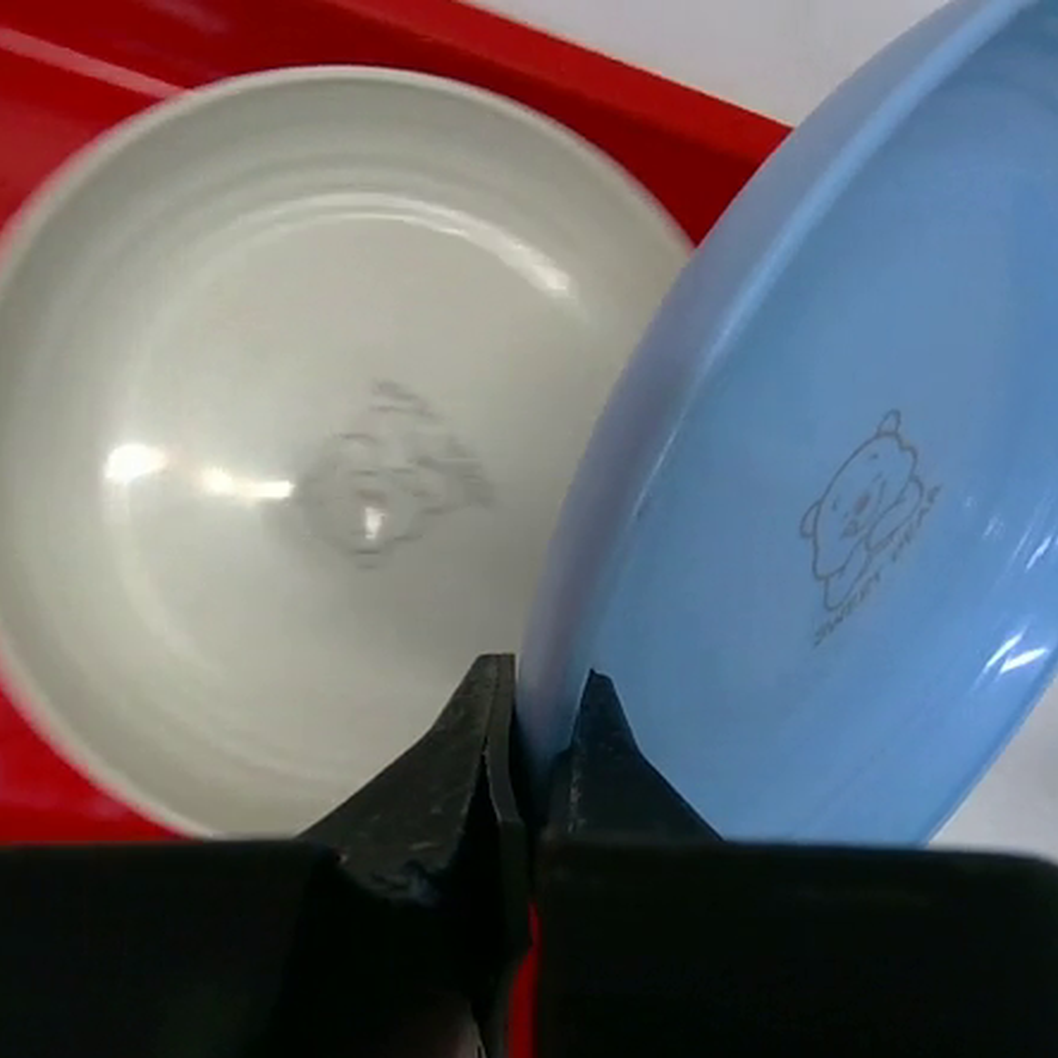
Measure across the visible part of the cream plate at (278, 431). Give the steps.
Physical span ≈ 18.3 cm
Edge pixels: (105, 787), (413, 74)
Span in pixels = √((413 - 105)² + (787 - 74)²) = 777 px
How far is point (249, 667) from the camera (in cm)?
25.3
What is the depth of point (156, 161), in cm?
21.4
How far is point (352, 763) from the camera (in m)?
0.258
